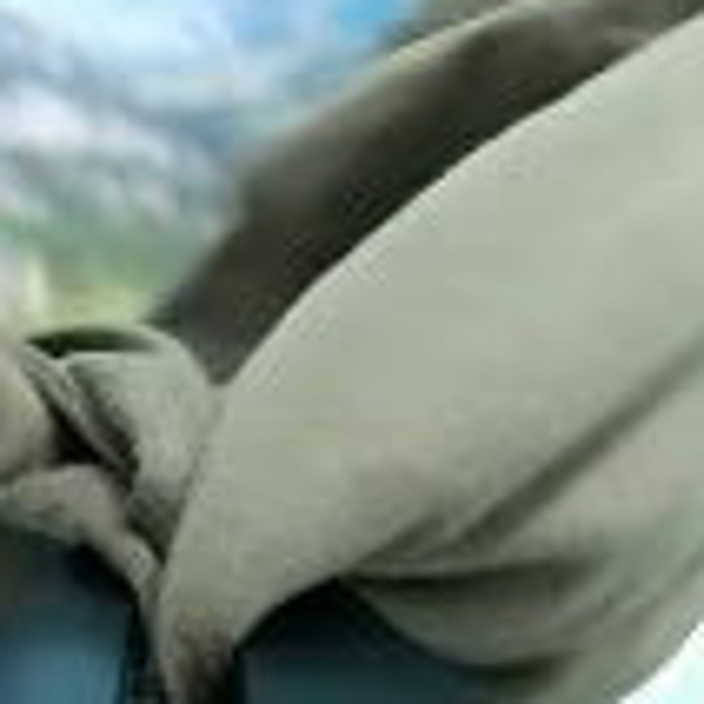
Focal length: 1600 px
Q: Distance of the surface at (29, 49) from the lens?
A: 813 millimetres.
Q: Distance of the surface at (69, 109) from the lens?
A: 807 millimetres.
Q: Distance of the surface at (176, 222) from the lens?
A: 805 millimetres.
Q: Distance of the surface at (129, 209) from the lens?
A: 795 millimetres.
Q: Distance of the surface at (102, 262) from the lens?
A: 771 millimetres.
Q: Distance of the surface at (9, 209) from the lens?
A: 761 millimetres.
